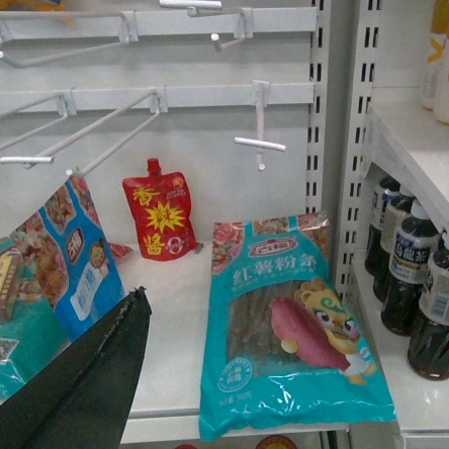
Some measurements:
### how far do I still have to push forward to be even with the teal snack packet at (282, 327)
Approximately 10.8 in.

